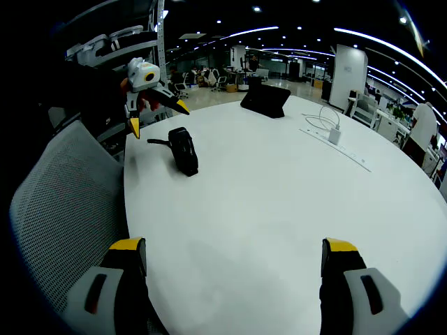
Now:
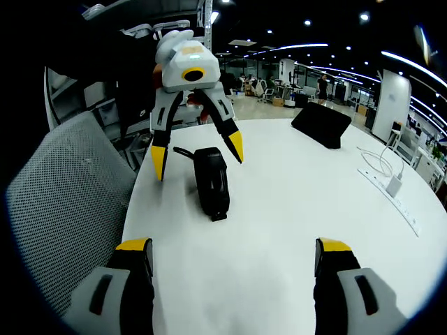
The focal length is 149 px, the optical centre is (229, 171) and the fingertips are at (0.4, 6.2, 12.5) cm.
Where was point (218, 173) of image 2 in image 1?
[187, 141]
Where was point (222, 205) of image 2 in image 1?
[193, 163]
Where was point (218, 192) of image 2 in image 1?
[189, 154]
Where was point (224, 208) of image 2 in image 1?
[195, 166]
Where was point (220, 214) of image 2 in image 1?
[193, 171]
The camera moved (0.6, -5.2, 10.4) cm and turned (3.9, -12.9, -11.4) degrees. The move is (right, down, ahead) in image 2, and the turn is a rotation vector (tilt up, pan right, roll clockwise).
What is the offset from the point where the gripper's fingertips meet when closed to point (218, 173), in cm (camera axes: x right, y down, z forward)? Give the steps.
Match in image 1: (187, 141)
Lens distortion: too large to triangulate
Estimated depth ≈ 19.5 cm
Right of the camera = (x − centre x) × depth ÷ focal length = (218 − 229) × 19.5 ÷ 149 = -1.4 cm
Down from the camera = (y − centre y) × depth ÷ focal length = (173 − 171) × 19.5 ÷ 149 = 0.3 cm
From the fingertips = (right, down, depth) − fingertips = (-1.4, 0.3, 19.5) − (0.4, 6.2, 12.5) = (-1.8, -5.9, 7.0) cm
If I closed now, would that point be between the fingertips? no
